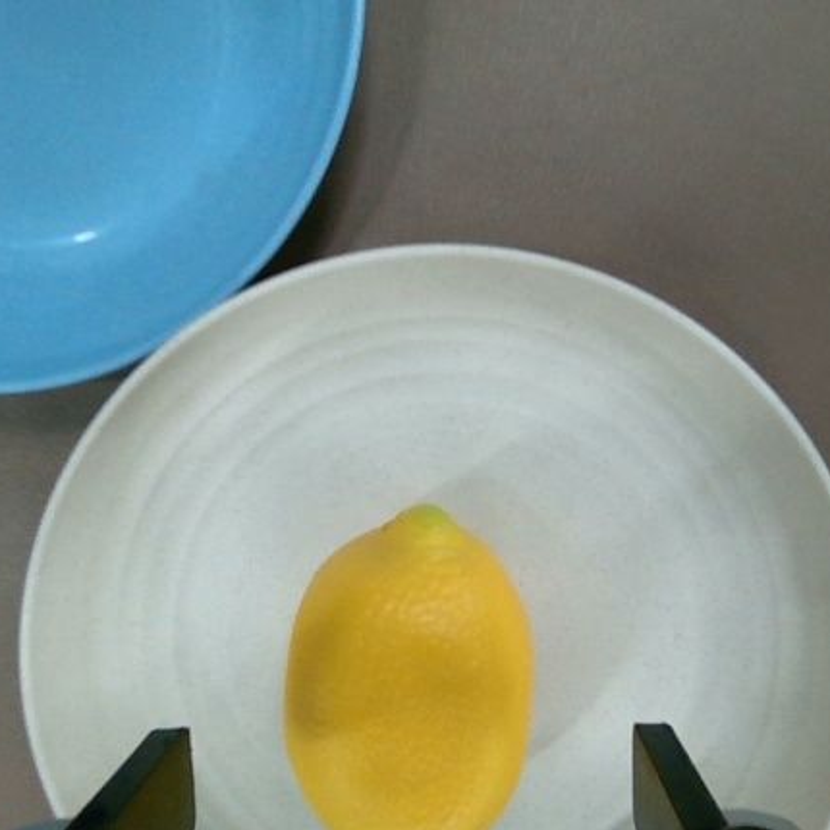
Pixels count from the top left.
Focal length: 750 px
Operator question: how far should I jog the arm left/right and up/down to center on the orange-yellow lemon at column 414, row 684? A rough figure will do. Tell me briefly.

0cm right and 1cm up in the gripper's frame.

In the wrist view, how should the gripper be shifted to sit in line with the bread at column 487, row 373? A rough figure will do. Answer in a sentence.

I'd need a view that shows the bread, and this one doesn't.

